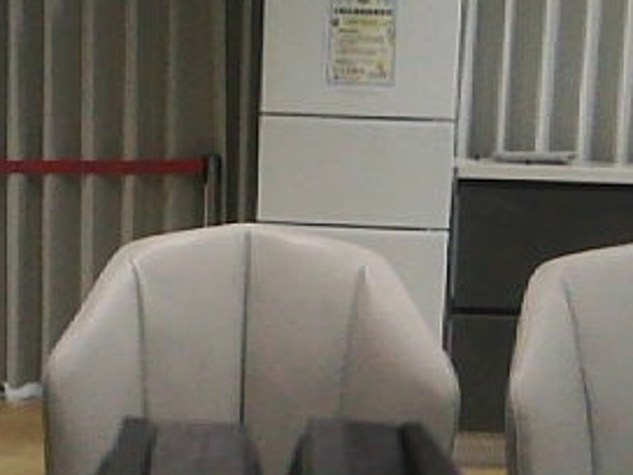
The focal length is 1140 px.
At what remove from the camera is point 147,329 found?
4.496ft

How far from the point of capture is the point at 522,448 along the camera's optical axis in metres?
1.299

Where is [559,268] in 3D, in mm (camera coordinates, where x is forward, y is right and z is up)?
(1451, 307, -40)

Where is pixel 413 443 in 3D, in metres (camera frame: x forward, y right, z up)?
(0.110, 0.009, -0.020)

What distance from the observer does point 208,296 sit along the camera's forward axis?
1412mm

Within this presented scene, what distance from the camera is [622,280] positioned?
4.763ft

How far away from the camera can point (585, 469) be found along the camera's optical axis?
1.366 meters

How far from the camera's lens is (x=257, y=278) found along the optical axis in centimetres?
143.9

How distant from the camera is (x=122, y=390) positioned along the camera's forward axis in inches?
52.04

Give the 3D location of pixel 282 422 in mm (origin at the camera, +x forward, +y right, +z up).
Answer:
(1399, -42, -227)

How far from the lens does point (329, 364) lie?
4.579 ft

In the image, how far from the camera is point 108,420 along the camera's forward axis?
1.299 m
